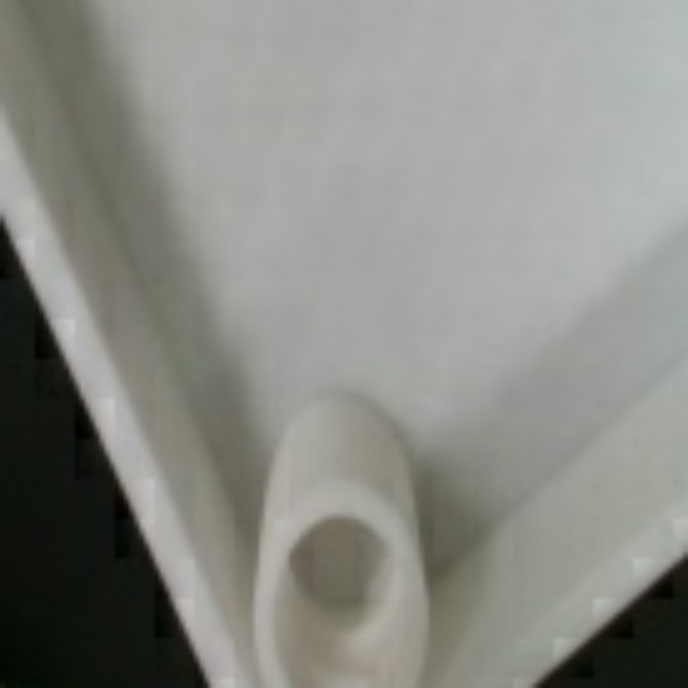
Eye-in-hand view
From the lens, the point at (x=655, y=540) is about 14 cm away.
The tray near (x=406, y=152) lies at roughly 16 cm from the camera.
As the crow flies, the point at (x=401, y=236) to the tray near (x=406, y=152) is 1 cm.
